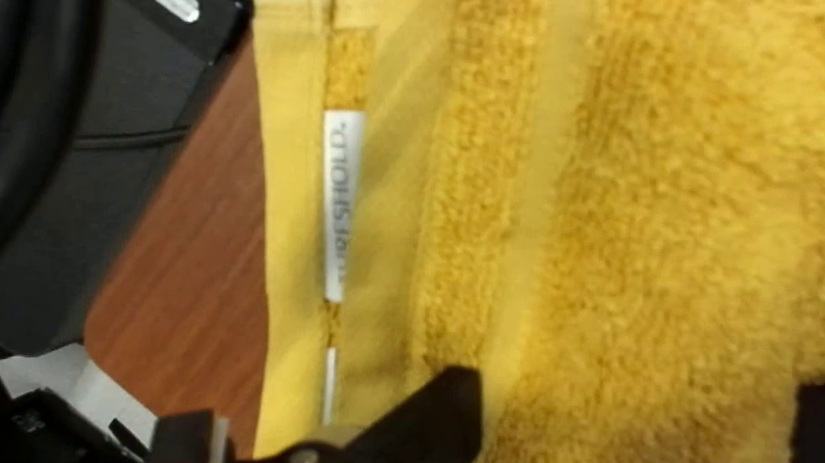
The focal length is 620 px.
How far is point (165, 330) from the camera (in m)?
0.171
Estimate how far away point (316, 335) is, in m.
0.157
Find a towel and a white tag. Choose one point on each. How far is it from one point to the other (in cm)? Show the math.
Towel: pixel (734, 260), depth ≈ 12.9 cm
White tag: pixel (342, 122), depth ≈ 14.4 cm
Gap across the image ≈ 9.1 cm
Depth gap = 14.4 − 12.9 = 1.5 cm
Straight-line distance = √(gap across the image² + depth gap²) = √(9.1² + 1.5²) = 9.2 cm
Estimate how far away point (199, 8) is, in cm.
15.8
